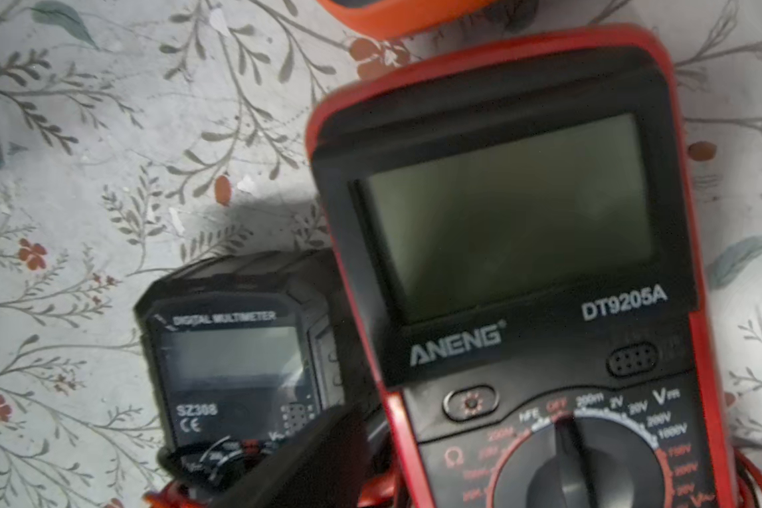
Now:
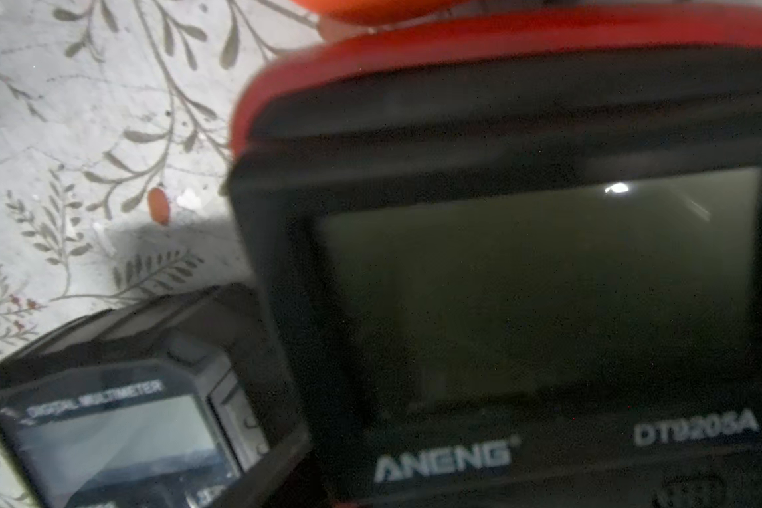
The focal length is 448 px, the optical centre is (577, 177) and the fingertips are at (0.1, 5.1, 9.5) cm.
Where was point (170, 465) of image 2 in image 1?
[267, 381]
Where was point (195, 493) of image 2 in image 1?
[280, 407]
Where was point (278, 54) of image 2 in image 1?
[321, 71]
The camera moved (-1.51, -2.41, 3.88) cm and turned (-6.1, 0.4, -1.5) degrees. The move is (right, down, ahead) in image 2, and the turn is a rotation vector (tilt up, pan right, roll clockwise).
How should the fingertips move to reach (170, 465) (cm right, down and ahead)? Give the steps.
In image 1: (267, 381)
Lens distortion: small
With the camera's turn undone = (267, 381) rotated by (6.1, -0.4, 1.5) degrees = (271, 319)
Parallax in y = 319 − 465 = -146 px
Pixels from centre = 319 − 177 = 142 px
Depth = (focal length × move down − pixels from centre × move ahead) / parallax = (448 × (-2.41) − 142 × 3.88) / (-146) = (-1079.68 − 550.96) / (-146) = -1630.64 / (-146) = 11.2 cm
Right of the camera ≈ -10.2 cm
Down from the camera ≈ 6.8 cm
From the fingertips = (right, down, depth) − fingertips = (-10.2, 6.8, 11.2) − (0.1, 5.1, 9.5) = (-10.3, 1.7, 1.7) cm
Is that point where the fingertips would close? no
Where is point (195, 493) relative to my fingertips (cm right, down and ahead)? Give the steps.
In image 1: (280, 407)
Lens distortion: small
With the camera's turn undone = (280, 407) rotated by (6.1, -0.4, 1.5) degrees = (284, 343)
Parallax in y = 343 − 493 = -150 px
Pixels from centre = 343 − 177 = 166 px
Depth = (focal length × move down − pixels from centre × move ahead) / parallax = (448 × (-2.41) − 166 × 3.88) / (-150) = (-1079.68 − 644.08) / (-150) = -1723.76 / (-150) = 11.5 cm
Right of the camera ≈ -9.8 cm
Down from the camera ≈ 7.6 cm
From the fingertips = (right, down, depth) − fingertips = (-9.8, 7.6, 11.5) − (0.1, 5.1, 9.5) = (-9.9, 2.5, 2.0) cm
Is that point where the fingertips would close? no
